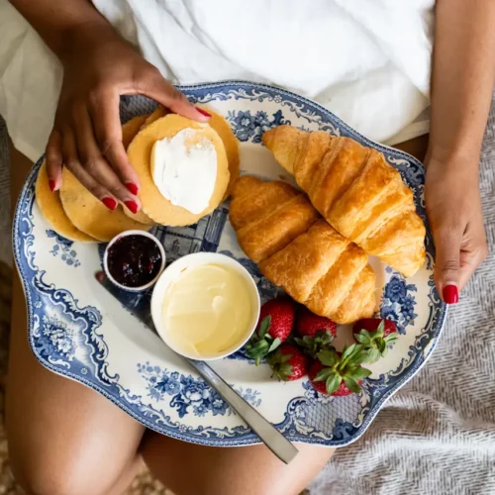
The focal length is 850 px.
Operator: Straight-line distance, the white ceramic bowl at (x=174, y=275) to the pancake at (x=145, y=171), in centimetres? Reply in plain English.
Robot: As the crow flies, the white ceramic bowl at (x=174, y=275) to the pancake at (x=145, y=171) is 8.5 cm.
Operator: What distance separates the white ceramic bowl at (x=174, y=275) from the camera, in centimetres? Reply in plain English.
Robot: Seen from the camera, the white ceramic bowl at (x=174, y=275) lies at a depth of 67.0 cm.
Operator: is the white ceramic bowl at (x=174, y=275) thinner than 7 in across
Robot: yes
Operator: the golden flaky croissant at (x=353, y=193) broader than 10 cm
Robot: no
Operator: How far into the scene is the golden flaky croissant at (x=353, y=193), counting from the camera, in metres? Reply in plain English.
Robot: Along the camera's viewing axis, the golden flaky croissant at (x=353, y=193) is 0.645 m out.
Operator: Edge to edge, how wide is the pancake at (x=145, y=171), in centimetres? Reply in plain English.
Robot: The width across the pancake at (x=145, y=171) works out to 8.6 cm.
